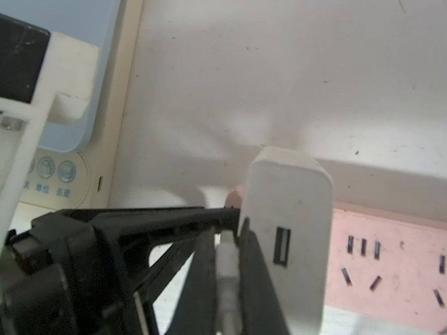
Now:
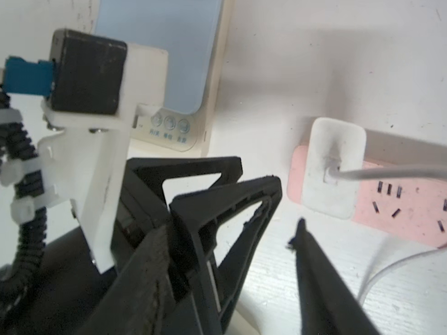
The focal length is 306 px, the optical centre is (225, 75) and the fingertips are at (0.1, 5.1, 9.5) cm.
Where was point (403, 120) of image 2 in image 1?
[371, 143]
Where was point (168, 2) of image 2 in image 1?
out of view
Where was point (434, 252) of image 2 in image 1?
out of view
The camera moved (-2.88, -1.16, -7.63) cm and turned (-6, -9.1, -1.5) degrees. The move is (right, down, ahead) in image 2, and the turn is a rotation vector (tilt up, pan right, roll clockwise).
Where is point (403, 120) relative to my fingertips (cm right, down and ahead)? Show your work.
In image 1: (371, 143)
Lens distortion: small
With the camera's turn undone = (371, 143) rotated by (6, 9.1, 1.5) degrees = (431, 119)
Shift in x = 431 - 403 = 28 px
Pixels from centre = 431 - 225 = 206 px
Depth = (focal length * move right - pixels from centre * move ahead) / shift = (306 * (-2.88) - 206 * (-7.63)) / 28 = (-881.28 - (-1571.78)) / 28 = 690.5 / 28 = 24.7 cm
Right of the camera: about 14.4 cm
Down from the camera: about 3.4 cm
From the fingertips = (right, down, depth) - fingertips = (14.4, 3.4, 24.7) - (0.1, 5.1, 9.5) = (14.3, -1.7, 15.2) cm
Would the fingertips close on that exact spot? no
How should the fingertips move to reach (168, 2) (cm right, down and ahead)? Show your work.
In image 1: out of view, so can't triangulate
Estimated depth: about 28.0 cm
Right of the camera: about -5.2 cm
Down from the camera: about -6.2 cm
From the fingertips = (right, down, depth) - fingertips = (-5.2, -6.2, 28.0) - (0.1, 5.1, 9.5) = (-5.3, -11.3, 18.5) cm
Would the fingertips close on that exact spot? no
